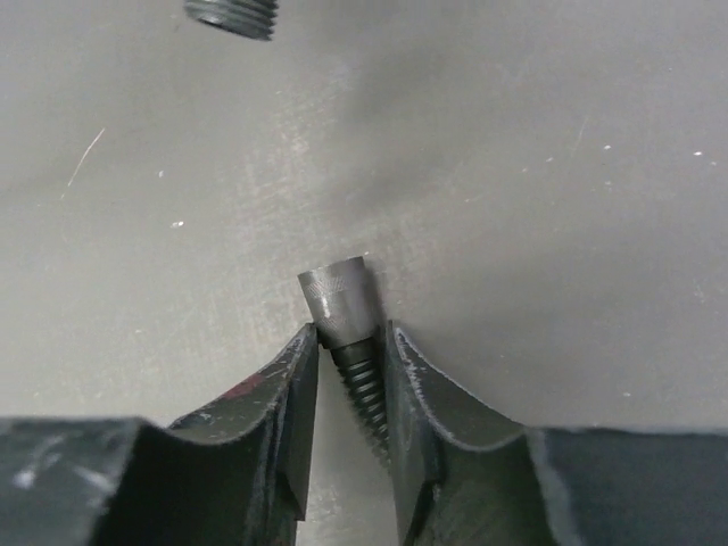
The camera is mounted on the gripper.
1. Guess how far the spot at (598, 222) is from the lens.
Roughly 14.6 cm.
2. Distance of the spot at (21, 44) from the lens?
Roughly 18.6 cm.
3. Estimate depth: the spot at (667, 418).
Roughly 13.8 cm.
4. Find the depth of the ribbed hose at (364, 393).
Roughly 14.3 cm.
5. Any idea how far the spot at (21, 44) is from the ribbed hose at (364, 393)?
Roughly 20.2 cm.
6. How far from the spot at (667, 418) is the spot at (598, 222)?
Roughly 6.5 cm.
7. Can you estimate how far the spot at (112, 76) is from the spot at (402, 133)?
Roughly 12.1 cm.
